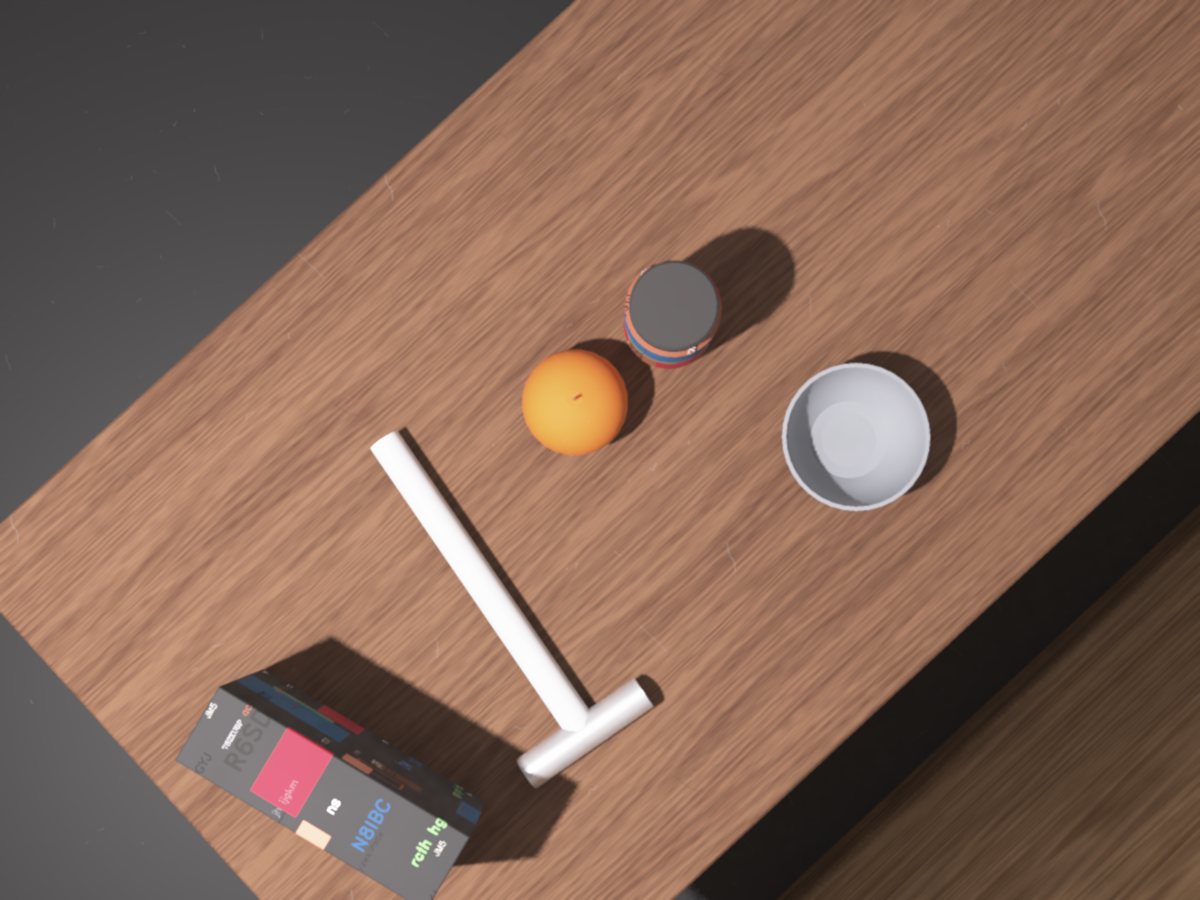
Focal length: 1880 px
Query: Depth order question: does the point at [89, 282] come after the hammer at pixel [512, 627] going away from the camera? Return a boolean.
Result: true
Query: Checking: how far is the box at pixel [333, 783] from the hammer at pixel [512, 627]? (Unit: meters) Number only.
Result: 0.21
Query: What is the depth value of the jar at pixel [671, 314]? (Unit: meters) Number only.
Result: 1.34
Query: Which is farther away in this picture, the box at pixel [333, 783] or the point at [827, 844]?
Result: point at [827, 844]
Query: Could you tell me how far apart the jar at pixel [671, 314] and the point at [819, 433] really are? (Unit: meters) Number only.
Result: 0.19
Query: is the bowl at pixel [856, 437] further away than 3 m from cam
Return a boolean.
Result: false
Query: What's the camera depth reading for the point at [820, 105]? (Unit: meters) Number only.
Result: 1.48
